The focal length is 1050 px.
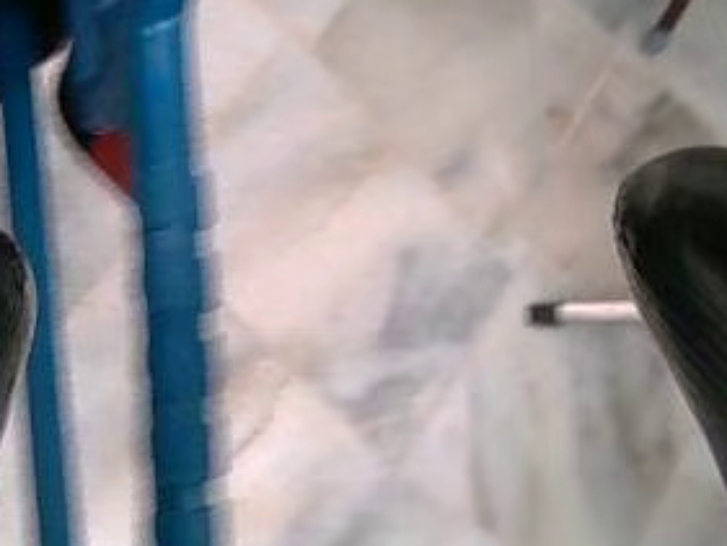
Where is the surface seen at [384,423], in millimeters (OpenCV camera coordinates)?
(17, 144, 1017)

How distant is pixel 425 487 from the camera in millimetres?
1033

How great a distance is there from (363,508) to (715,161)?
92.1cm

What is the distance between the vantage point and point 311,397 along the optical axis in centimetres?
97.5

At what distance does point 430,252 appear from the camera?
108.1cm

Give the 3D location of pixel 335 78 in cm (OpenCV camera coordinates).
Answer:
(-3.1, -19.3, 104.3)

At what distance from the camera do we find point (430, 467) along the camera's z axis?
3.415 feet

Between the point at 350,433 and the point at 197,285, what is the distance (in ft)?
2.95

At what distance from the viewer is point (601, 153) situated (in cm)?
124.9

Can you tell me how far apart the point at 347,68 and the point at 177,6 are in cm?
95.7

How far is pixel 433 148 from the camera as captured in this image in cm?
110.3

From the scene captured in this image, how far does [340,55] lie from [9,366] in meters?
0.99

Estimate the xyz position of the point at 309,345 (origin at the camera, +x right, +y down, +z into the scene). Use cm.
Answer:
(-5.3, 6.8, 98.2)

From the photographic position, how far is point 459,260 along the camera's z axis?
3.610ft

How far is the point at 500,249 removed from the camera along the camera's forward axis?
44.67 inches

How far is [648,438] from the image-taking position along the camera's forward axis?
122.1cm

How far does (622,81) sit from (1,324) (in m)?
1.27
